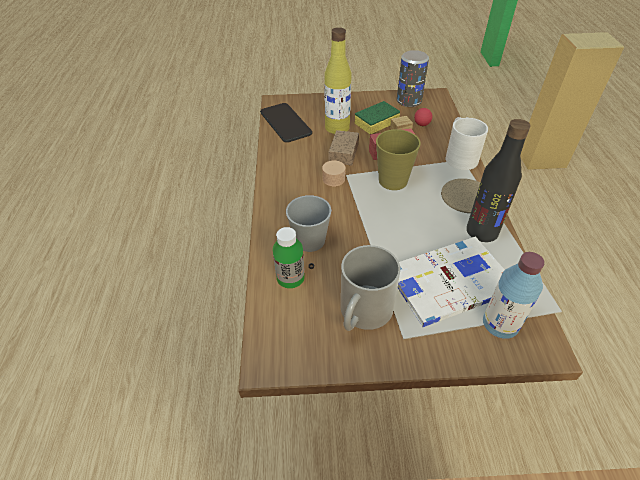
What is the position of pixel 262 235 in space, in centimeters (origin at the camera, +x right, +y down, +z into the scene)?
(-10.9, -0.9, 85.7)

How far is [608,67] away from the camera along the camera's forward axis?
1.772 metres

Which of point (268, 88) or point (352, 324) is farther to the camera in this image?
point (268, 88)

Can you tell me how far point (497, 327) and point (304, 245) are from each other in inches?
13.60

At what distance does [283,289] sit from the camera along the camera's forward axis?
769 millimetres

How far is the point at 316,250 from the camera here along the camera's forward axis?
82.7 cm

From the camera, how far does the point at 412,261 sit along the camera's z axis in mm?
786

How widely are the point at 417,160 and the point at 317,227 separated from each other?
1.182ft

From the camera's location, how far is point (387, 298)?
66.0 cm

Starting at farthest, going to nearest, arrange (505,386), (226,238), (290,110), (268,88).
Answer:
(268,88) → (226,238) → (505,386) → (290,110)

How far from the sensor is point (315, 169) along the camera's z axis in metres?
0.991

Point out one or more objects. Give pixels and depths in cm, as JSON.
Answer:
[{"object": "can", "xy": [412, 78], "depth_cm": 109.7}]

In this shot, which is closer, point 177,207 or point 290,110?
point 290,110

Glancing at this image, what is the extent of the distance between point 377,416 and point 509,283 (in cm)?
87.0

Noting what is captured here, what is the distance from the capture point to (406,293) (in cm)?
74.0

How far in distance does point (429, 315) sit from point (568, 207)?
1.560 metres

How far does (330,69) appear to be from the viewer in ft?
3.208

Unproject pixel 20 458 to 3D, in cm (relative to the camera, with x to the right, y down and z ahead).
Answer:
(-85.5, 62.3, 128.8)
